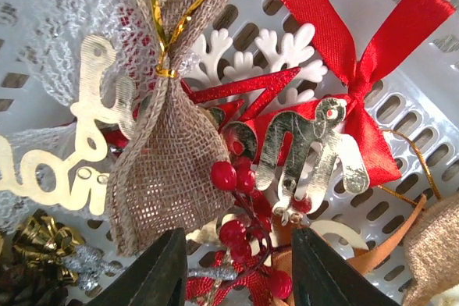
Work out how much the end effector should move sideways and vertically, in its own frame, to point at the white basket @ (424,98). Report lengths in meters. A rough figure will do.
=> right by 0.07 meters / up by 0.04 meters
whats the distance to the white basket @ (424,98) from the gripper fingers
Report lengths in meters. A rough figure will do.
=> about 0.09 meters
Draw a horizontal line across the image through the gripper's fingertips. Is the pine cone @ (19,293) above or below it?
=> below
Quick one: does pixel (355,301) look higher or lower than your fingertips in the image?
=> lower
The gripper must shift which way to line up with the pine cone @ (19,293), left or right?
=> left
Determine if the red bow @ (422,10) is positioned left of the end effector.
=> no
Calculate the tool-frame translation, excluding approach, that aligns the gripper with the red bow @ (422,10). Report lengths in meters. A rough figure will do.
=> right by 0.05 meters / up by 0.07 meters
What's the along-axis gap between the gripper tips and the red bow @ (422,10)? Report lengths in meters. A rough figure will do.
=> about 0.02 meters
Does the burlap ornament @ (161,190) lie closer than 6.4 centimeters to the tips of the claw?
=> yes
